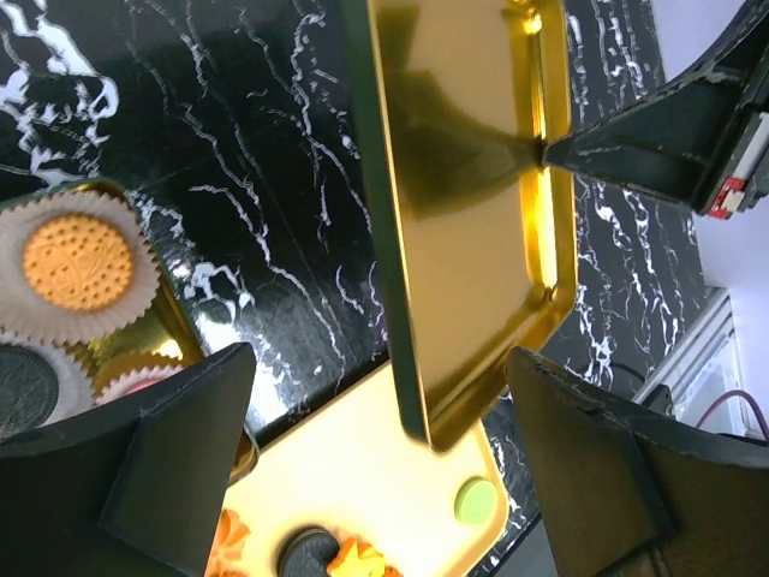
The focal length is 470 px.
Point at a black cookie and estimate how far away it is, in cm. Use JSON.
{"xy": [308, 553], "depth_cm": 32.6}
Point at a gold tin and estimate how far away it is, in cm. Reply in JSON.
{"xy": [460, 81], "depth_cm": 19.2}
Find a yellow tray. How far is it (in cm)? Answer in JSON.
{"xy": [345, 474], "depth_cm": 35.2}
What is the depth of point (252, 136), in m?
0.294
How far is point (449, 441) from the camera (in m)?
0.186
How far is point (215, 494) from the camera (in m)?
0.114
